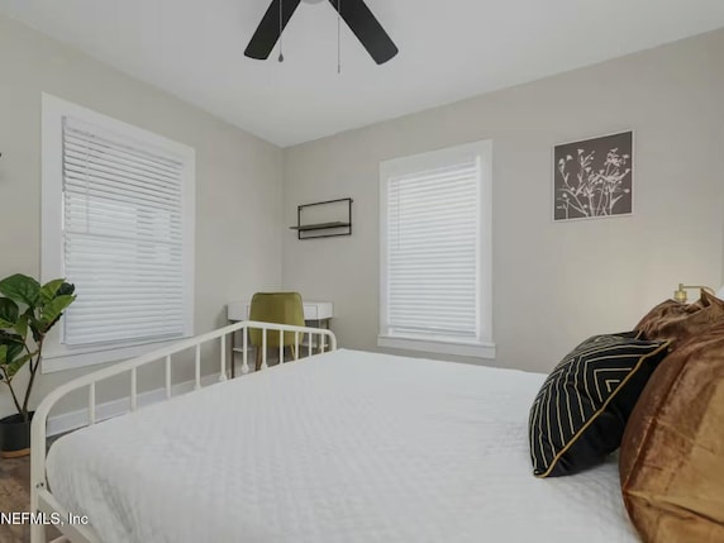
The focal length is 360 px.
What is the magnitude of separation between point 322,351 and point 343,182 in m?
1.84

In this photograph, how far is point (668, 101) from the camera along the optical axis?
2.32 meters

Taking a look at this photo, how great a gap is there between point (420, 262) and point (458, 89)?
1434mm

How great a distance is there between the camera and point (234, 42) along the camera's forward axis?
231 centimetres

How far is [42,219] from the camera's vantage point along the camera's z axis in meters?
2.28

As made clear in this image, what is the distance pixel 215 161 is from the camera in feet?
11.1

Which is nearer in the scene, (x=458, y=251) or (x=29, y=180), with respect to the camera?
(x=29, y=180)

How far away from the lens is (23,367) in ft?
7.27

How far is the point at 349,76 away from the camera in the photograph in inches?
107

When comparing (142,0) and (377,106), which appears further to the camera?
(377,106)

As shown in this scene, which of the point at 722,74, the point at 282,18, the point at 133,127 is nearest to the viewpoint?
the point at 282,18

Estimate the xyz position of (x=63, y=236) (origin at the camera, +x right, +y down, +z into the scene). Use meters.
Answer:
(-2.01, -0.24, 2.39)

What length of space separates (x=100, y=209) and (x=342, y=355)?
6.74 ft

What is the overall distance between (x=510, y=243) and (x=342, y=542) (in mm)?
2585

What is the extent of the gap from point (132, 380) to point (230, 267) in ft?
7.60

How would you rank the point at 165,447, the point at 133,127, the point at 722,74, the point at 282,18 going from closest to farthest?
the point at 165,447 → the point at 282,18 → the point at 722,74 → the point at 133,127

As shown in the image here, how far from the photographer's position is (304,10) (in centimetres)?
204

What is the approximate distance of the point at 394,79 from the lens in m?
2.74

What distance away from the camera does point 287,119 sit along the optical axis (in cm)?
341

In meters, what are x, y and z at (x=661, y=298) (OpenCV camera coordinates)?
(1.91, 0.17, 2.35)

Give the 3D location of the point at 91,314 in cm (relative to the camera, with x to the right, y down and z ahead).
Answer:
(-191, 30, 251)

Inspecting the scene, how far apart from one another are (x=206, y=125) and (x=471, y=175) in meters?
2.42

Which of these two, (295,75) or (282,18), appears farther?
(295,75)
